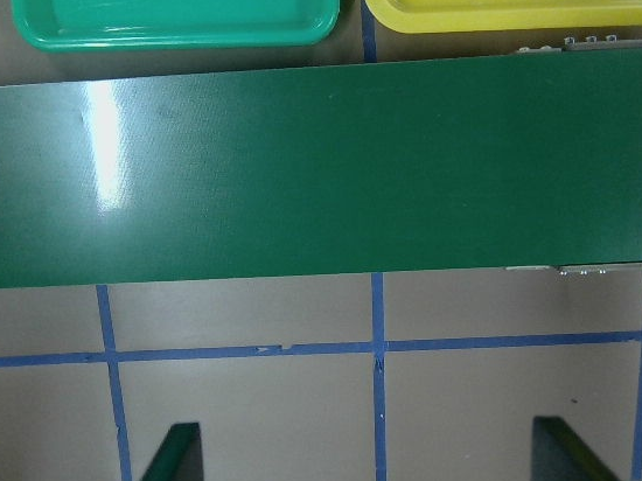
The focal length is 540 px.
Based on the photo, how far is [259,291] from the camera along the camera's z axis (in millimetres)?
482

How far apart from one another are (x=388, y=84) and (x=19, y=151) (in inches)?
10.67

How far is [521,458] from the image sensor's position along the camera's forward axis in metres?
0.51

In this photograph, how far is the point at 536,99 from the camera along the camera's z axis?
37.1 cm

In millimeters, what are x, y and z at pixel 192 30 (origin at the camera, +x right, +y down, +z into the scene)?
(-102, -166, 425)

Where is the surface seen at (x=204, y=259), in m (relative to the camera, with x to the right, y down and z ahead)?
(-0.087, 0.014, 0.405)

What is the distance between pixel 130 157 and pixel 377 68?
7.40 inches

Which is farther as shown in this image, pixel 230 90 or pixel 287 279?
pixel 287 279

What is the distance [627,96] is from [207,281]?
360 millimetres

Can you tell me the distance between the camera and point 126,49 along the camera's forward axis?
1.377 ft

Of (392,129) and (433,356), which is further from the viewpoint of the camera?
(433,356)

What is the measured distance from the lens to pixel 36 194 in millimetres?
401

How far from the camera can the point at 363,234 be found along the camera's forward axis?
1.297 feet

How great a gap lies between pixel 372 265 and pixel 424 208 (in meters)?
0.06

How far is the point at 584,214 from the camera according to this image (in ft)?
1.26

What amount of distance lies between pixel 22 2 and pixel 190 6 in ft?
0.42

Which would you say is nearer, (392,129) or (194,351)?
(392,129)

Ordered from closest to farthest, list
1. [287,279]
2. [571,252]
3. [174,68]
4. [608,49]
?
[608,49] < [571,252] < [174,68] < [287,279]

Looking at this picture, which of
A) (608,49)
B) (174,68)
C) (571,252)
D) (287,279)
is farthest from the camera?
(287,279)

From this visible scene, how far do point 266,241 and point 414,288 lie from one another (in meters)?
0.15

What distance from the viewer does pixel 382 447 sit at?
51.1 centimetres

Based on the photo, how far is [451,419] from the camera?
502 millimetres

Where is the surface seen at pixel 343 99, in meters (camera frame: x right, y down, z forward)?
(0.016, -0.099, 0.377)
